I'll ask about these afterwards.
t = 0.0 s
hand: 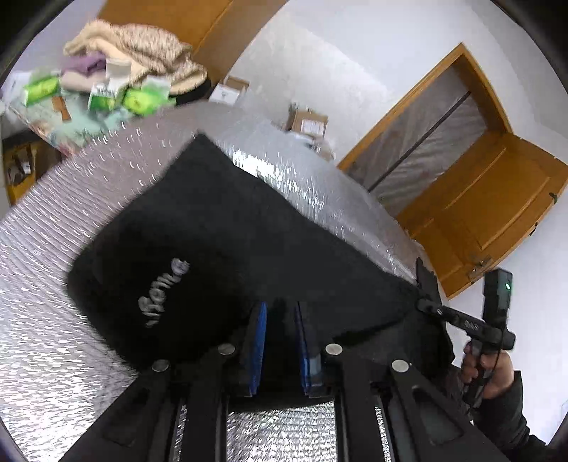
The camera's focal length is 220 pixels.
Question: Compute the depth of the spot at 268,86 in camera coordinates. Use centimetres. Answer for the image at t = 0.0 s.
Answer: 106.0 centimetres

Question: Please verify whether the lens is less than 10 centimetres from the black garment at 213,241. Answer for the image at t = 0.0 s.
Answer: no

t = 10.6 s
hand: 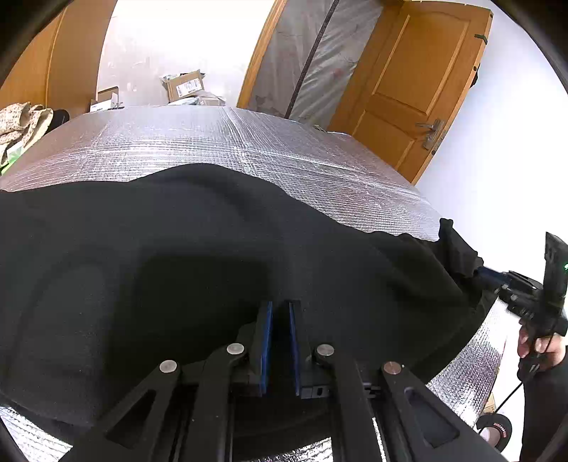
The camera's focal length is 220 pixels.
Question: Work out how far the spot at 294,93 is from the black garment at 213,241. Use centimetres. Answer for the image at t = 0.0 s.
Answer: 133.4 centimetres

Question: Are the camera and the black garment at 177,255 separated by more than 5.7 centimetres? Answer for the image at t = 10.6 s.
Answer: yes

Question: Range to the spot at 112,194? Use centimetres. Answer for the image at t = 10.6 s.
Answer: 13.0 centimetres

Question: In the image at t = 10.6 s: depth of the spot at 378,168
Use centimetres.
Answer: 46.9 centimetres

